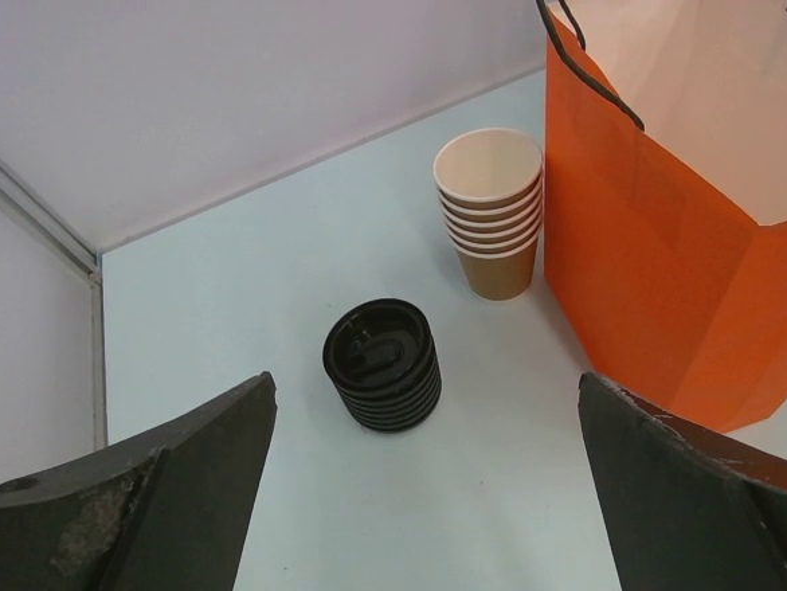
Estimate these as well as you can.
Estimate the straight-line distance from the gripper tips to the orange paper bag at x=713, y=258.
Approx. 6.5in
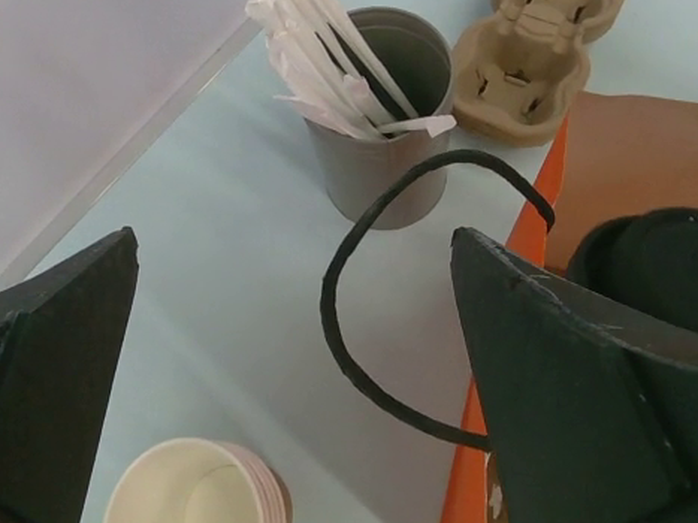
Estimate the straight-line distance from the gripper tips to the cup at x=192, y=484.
Approx. 11.8in
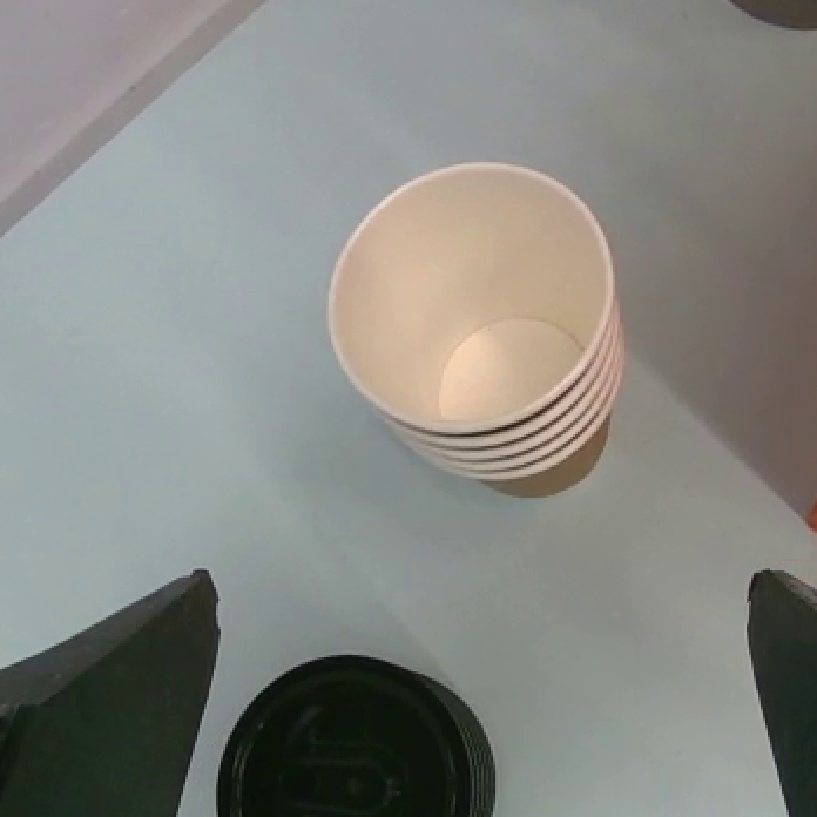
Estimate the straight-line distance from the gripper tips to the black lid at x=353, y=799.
Approx. 7.8in
